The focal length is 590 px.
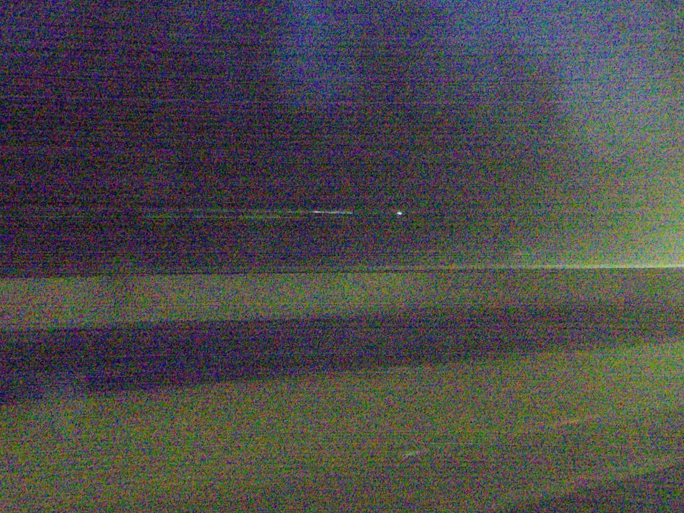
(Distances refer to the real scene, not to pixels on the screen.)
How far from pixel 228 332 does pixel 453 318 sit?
2.18 meters

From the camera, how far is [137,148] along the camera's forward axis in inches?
1185

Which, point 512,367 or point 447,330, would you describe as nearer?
point 512,367

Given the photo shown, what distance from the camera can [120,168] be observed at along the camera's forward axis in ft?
99.2

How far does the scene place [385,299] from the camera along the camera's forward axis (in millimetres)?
5310

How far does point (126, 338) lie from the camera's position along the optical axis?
4.41 meters

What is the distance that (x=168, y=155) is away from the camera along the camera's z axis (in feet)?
91.4

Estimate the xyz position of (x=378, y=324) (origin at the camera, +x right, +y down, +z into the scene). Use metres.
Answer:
(0.34, 0.58, 5.28)

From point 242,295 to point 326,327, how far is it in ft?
2.51

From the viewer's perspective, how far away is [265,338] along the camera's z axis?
4.83 meters

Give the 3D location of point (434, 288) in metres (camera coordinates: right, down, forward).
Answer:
(0.89, 0.29, 5.57)

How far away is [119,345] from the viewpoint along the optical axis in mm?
4381

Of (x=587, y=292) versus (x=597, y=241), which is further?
(x=597, y=241)

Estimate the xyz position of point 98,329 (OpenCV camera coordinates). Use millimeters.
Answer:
(-1704, 489, 4343)

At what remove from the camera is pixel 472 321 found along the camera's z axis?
18.6 ft

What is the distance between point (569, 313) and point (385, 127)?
104 ft

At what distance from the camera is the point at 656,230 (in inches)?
1891

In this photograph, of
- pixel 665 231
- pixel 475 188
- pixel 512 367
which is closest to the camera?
pixel 512 367

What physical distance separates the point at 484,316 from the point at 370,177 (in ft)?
107

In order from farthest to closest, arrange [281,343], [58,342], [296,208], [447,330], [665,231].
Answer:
[665,231] > [296,208] > [447,330] > [281,343] > [58,342]

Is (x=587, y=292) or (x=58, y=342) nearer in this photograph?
(x=58, y=342)

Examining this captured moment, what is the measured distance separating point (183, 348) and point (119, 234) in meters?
28.8

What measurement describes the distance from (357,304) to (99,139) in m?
23.4
